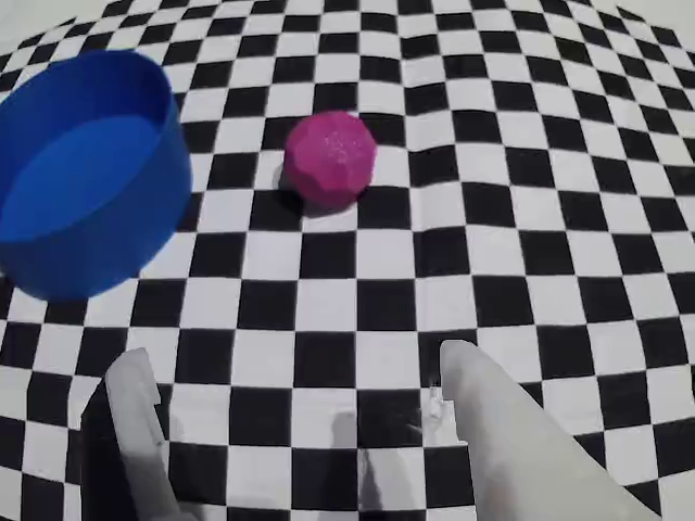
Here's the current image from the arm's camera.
By my estimate, the small matte magenta-pink ball at pixel x=329, y=155 is 19.6 cm from the camera.
Relative to the camera, pixel x=611, y=254 sits at a depth of 21.6 cm.
Measured from the camera, the farther of pixel x=502, y=52 and pixel x=30, y=422 is pixel x=502, y=52.
